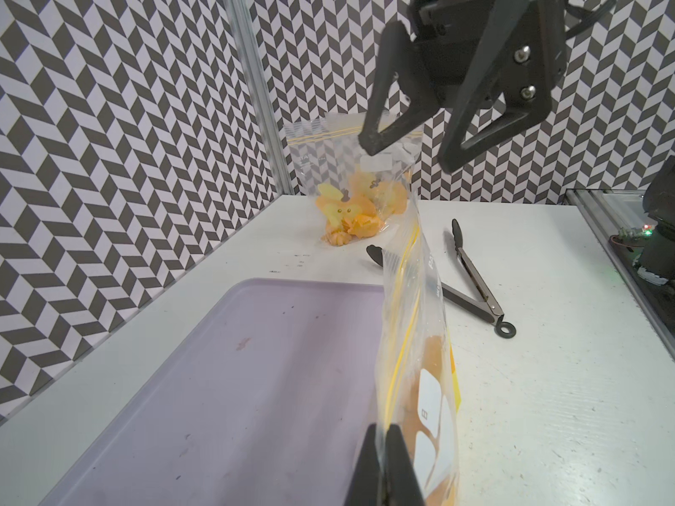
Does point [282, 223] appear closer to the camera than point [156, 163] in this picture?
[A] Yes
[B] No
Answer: B
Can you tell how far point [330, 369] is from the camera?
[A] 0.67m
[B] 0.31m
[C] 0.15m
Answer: B
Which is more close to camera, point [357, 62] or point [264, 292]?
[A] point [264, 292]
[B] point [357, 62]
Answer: A
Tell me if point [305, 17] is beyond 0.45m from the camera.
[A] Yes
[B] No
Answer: A
